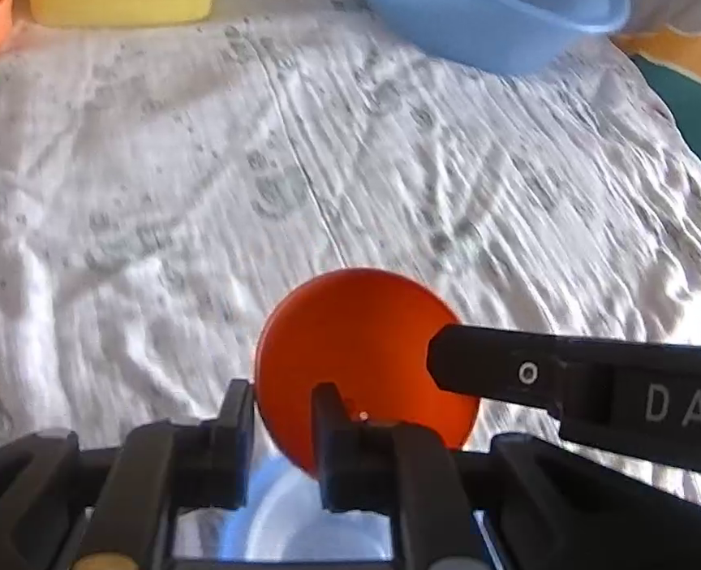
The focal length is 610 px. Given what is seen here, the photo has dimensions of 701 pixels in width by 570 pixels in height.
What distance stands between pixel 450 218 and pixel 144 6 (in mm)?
270

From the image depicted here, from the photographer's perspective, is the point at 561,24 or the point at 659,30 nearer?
the point at 561,24

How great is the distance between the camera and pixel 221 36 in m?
0.416

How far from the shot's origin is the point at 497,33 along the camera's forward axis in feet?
1.388

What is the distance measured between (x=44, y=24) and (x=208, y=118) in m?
0.168

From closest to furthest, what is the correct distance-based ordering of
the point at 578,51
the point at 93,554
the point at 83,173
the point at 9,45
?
the point at 93,554, the point at 83,173, the point at 9,45, the point at 578,51

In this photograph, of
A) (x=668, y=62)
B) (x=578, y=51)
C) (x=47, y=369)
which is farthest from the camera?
(x=668, y=62)

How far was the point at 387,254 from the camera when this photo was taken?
1.131 feet

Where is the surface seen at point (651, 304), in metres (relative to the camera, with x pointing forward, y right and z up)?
(0.372, 0.204, -0.016)

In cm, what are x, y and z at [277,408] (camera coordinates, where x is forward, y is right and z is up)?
(15.8, -1.9, -3.3)

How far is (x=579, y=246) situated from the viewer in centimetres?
39.0

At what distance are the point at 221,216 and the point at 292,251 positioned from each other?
44mm

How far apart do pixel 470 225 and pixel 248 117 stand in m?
0.158

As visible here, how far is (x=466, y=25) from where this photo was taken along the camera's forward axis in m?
0.424

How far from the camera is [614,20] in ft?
1.400

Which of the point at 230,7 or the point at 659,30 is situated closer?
the point at 230,7

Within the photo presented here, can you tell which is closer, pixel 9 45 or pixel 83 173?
pixel 83 173

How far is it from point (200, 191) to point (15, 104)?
14.3 cm

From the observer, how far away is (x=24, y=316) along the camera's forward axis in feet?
0.853

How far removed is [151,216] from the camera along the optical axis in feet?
1.036

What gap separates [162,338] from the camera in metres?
0.276

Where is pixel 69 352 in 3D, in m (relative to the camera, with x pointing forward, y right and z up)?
(0.258, -0.130, -0.033)

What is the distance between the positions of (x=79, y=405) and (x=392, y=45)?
0.360 m
